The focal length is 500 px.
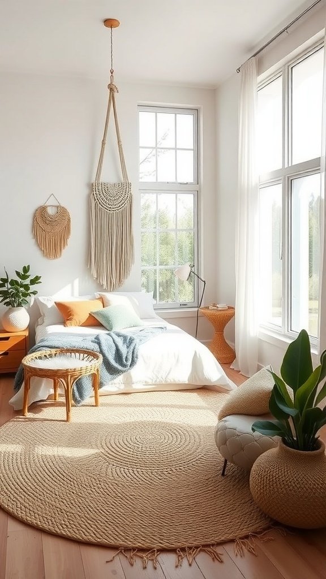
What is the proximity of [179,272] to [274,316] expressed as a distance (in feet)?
3.73

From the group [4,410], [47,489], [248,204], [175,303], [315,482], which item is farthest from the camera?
[175,303]

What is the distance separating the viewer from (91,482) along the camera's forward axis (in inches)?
105

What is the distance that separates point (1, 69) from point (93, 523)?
4.43 metres

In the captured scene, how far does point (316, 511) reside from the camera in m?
2.10

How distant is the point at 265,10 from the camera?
3834mm

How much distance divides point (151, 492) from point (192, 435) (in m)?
0.80

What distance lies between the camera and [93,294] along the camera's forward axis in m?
5.40

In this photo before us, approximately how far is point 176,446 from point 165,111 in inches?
154

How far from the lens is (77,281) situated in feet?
17.7

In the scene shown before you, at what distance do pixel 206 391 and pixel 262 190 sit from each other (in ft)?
6.48

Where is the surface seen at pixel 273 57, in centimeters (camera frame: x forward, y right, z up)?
(433, 95, 200)

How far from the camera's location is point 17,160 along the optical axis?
514 centimetres

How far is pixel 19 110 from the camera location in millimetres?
5117

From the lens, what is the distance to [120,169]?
5.45 meters

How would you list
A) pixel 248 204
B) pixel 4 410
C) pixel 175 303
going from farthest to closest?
1. pixel 175 303
2. pixel 248 204
3. pixel 4 410

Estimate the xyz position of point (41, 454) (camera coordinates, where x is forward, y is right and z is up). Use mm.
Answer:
(3031, -733, -997)

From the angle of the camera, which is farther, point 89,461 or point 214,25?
point 214,25

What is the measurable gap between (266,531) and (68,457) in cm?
127

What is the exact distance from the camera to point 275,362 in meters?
4.52

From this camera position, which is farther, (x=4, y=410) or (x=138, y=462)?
(x=4, y=410)

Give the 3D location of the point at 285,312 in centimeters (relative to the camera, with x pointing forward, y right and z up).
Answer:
(436, 107, -20)

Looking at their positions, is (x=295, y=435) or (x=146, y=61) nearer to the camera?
(x=295, y=435)
